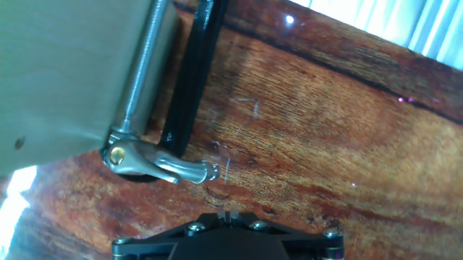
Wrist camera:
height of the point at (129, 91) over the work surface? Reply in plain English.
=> Its height is 12.7 cm.
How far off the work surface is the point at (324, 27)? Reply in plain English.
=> Its height is 0.0 cm.
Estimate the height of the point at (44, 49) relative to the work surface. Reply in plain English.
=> It's 25.8 cm up.
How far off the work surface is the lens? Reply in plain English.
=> The camera is at 44.3 cm.
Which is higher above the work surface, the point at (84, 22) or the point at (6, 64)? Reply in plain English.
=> It's the point at (6, 64).
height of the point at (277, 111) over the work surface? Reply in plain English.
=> It's 0.0 cm up.
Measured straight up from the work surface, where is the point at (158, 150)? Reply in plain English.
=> Its height is 16.3 cm.
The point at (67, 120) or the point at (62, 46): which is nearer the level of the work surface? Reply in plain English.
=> It's the point at (67, 120).
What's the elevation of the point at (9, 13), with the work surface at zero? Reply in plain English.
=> Its height is 29.1 cm.
